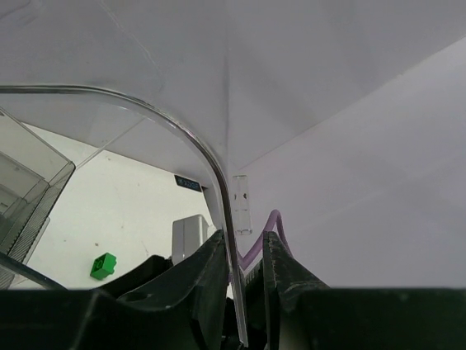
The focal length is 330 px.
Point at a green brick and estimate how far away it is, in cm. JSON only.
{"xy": [103, 266], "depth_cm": 51.3}
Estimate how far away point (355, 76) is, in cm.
75.0
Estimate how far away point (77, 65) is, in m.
0.484
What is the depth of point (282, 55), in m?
0.614
